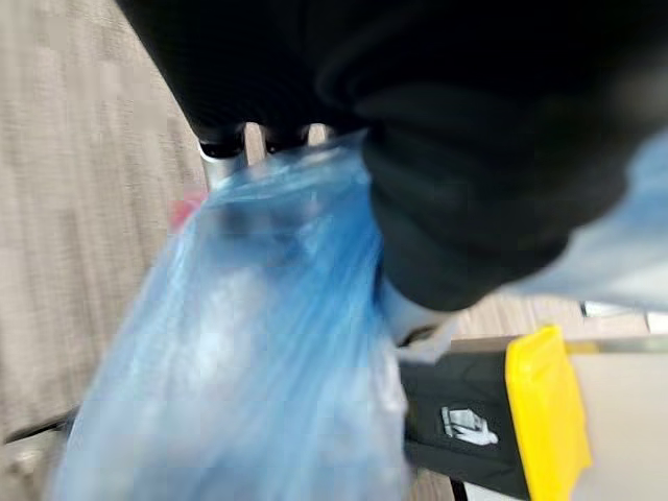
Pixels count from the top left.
Of the spot at (371, 163) and the spot at (563, 481), the more remote from the camera is the spot at (563, 481).
The estimated depth of the spot at (159, 310) from the camera is 0.105 m.
When the spot at (433, 124) and the spot at (20, 439) are compared by distance to the camera, the closer is the spot at (433, 124).
